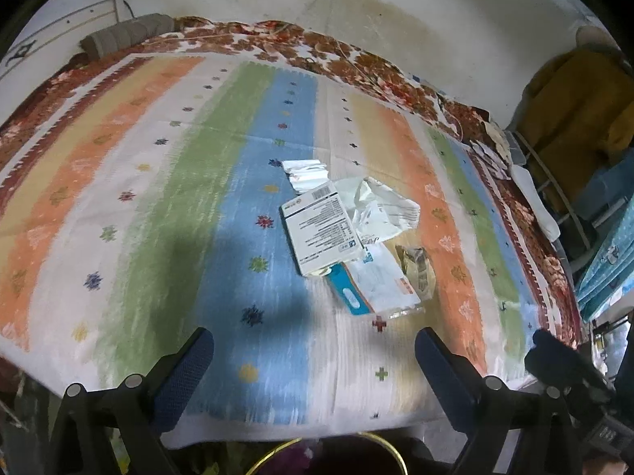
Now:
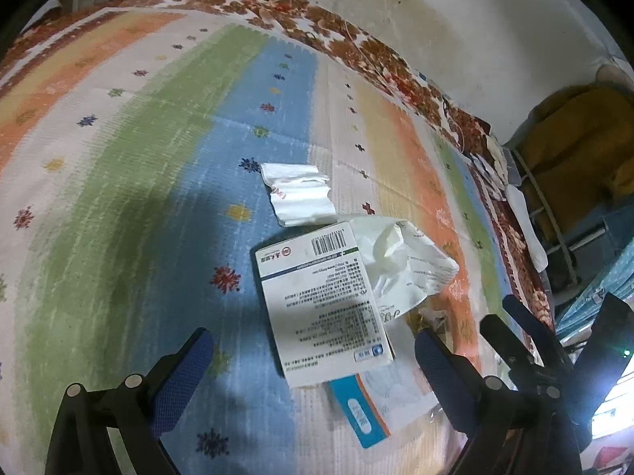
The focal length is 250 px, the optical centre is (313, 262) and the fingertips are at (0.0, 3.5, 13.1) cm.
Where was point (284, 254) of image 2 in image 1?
[297, 203]
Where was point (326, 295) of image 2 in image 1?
[321, 219]
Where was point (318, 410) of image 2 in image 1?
[325, 299]
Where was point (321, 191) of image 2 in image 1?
[322, 173]
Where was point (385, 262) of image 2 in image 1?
[362, 205]
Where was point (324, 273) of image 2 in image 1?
[319, 208]
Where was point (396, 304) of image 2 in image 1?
[376, 234]
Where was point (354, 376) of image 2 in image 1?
[345, 271]
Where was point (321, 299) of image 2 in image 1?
[319, 221]
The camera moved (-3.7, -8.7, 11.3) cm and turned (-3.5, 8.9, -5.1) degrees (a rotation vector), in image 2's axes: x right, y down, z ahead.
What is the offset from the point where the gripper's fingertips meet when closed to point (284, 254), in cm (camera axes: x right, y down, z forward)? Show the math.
Same point in image 1: (297, 203)
Lens distortion: small
With the camera's turn undone = (297, 203) rotated by (3.5, -8.9, 5.1) degrees = (263, 182)
Shift in y = 182 - 254 = -72 px
Pixels from centre = 182 - 262 = -80 px
Depth = (focal length · move down - pixels from centre · move ahead) / shift = (250 · (-8.7) - (-80) · 11.3) / (-72) = (-2175 - (-904)) / (-72) = -1271 / (-72) = 17.7 cm
Right of the camera = (x - centre x) · depth / focal length = (284 - 313) · 17.7 / 250 = -2.1 cm
Down from the camera = (y - centre y) · depth / focal length = (254 - 262) · 17.7 / 250 = -0.6 cm
Offset = (right, down, depth) - fingertips = (-2.1, -0.6, 17.7) - (0.0, 3.5, 13.1) = (-2.1, -4.1, 4.6) cm
Between the fingers? no
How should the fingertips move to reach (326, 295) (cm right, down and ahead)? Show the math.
Same point in image 1: (321, 219)
Lens distortion: small
With the camera's turn undone = (321, 219) rotated by (3.5, -8.9, 5.1) degrees = (286, 202)
Shift in y = 202 - 295 = -93 px
Pixels from centre = 202 - 262 = -60 px
Depth = (focal length · move down - pixels from centre · move ahead) / shift = (250 · (-8.7) - (-60) · 11.3) / (-93) = (-2175 - (-678)) / (-93) = -1497 / (-93) = 16.1 cm
Right of the camera = (x - centre x) · depth / focal length = (326 - 313) · 16.1 / 250 = 0.8 cm
Down from the camera = (y - centre y) · depth / focal length = (295 - 262) · 16.1 / 250 = 2.1 cm
Offset = (right, down, depth) - fingertips = (0.8, 2.1, 16.1) - (0.0, 3.5, 13.1) = (0.8, -1.4, 3.0) cm
Between the fingers? no
